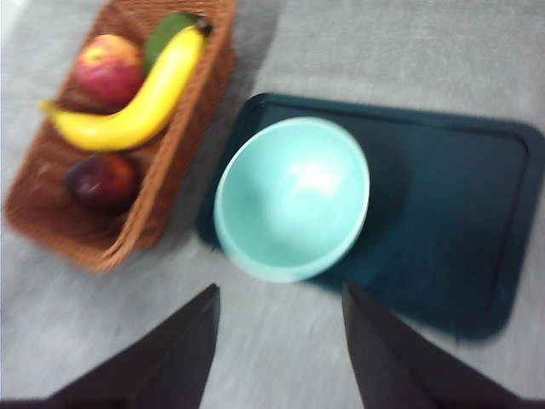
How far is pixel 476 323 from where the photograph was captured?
259 mm

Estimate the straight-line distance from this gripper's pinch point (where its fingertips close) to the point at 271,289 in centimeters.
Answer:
21.1

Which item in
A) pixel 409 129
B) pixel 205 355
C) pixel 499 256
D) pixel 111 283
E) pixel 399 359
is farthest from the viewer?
pixel 111 283

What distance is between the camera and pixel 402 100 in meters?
0.335

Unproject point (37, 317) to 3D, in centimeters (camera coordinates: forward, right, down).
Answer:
(42.0, -26.3, 12.4)

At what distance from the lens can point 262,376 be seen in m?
0.308

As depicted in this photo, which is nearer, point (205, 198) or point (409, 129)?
point (409, 129)

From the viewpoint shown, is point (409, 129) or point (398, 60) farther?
point (398, 60)

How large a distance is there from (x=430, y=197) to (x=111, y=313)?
0.318 m

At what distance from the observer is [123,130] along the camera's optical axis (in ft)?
1.276

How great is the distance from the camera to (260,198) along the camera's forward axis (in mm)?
332

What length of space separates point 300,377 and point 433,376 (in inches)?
9.72

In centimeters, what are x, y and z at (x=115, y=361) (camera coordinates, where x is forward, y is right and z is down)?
(7.8, -3.3, 3.2)

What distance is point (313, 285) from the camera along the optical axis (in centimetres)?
31.1

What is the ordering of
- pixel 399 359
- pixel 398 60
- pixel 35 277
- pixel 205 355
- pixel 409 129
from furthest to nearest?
1. pixel 35 277
2. pixel 398 60
3. pixel 409 129
4. pixel 205 355
5. pixel 399 359

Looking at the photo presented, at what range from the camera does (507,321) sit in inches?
10.04

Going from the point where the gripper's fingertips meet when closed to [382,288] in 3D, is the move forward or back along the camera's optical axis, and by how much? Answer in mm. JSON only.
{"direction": "forward", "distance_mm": 168}

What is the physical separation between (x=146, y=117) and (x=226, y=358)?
9.45 inches

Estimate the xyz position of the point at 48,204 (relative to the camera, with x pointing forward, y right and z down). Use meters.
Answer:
(0.428, -0.255, 0.002)

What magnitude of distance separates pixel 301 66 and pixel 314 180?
0.432 ft

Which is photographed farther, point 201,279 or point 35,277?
point 35,277

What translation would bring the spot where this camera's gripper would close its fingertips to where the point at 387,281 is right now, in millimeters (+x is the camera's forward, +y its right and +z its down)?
(167, 81, 30)

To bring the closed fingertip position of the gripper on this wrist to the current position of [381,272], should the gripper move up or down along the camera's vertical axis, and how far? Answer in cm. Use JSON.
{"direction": "down", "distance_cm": 2.3}

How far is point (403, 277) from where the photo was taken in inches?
11.31

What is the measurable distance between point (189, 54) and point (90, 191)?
0.518ft

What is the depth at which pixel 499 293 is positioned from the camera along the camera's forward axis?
25.9cm

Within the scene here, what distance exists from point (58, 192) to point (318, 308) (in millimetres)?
321
